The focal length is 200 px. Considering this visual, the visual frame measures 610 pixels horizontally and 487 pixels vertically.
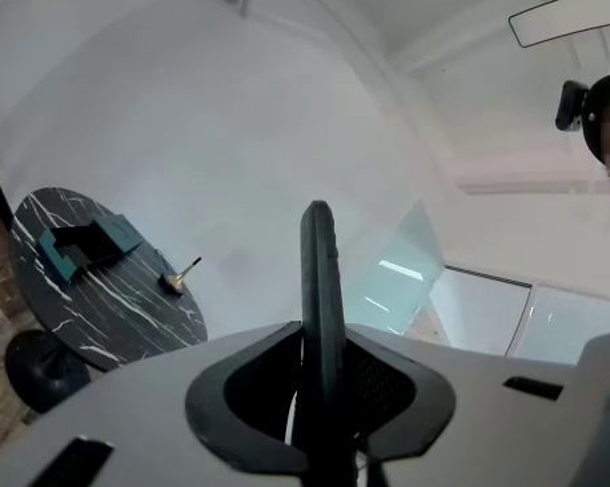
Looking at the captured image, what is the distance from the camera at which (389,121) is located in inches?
61.40

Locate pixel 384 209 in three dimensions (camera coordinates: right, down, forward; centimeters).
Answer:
(60.6, -25.4, 145.1)

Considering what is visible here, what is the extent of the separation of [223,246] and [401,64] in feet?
7.387

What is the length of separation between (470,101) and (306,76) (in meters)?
1.600

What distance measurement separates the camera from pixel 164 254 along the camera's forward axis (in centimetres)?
94.5

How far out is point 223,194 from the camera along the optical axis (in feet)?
3.347

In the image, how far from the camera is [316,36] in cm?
103.9

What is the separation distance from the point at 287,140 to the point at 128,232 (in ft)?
3.087

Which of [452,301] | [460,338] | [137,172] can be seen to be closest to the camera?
[137,172]

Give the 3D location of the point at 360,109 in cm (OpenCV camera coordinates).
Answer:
(40.7, -98.5, 126.0)

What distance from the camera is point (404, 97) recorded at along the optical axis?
155.9cm

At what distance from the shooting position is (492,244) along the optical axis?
2.179m

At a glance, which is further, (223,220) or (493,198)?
(493,198)

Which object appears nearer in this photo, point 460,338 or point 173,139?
point 173,139

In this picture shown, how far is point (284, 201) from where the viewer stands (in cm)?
115.5

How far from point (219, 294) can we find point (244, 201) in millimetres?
543

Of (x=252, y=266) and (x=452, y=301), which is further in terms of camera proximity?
(x=452, y=301)

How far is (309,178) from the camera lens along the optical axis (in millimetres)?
1193

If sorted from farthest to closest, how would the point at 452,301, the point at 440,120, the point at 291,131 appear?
the point at 452,301
the point at 440,120
the point at 291,131

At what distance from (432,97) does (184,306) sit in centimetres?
263.2

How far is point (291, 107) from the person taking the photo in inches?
42.33

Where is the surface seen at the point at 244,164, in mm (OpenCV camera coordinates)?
(-339, -434, 1035)

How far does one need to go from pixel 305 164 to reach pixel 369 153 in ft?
1.731
